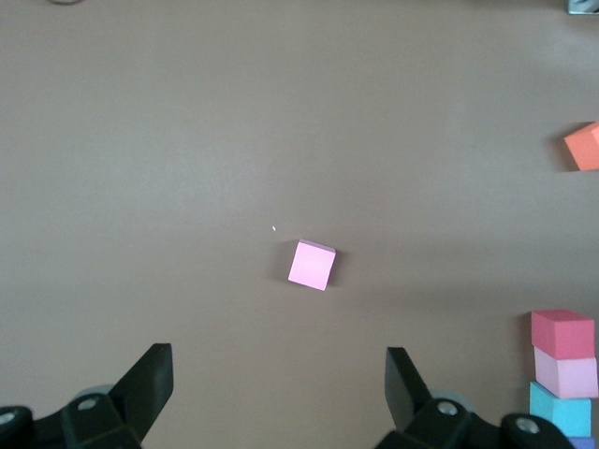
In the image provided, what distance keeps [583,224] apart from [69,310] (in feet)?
2.97

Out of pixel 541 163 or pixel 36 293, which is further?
pixel 36 293

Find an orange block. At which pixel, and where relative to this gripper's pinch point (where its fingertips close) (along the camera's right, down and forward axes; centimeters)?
(584,148), offset (45.9, -19.0, 40.8)

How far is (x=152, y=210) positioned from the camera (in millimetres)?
628

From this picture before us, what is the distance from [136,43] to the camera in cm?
61.3

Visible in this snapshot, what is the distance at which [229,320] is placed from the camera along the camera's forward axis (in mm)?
636

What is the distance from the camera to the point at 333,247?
62.2 centimetres

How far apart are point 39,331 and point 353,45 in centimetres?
74.5

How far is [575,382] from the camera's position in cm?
55.8

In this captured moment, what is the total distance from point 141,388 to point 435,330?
59.0 cm

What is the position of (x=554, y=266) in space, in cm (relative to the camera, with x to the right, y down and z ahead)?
(42.9, 6.4, 61.2)

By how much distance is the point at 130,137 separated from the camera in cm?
62.2

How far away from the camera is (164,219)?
0.63m

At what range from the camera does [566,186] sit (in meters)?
0.60

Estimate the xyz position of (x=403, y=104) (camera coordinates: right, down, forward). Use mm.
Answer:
(170, -208, 605)

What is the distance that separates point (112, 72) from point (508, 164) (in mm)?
691

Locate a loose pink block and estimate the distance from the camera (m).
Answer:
(313, 265), 0.566 m
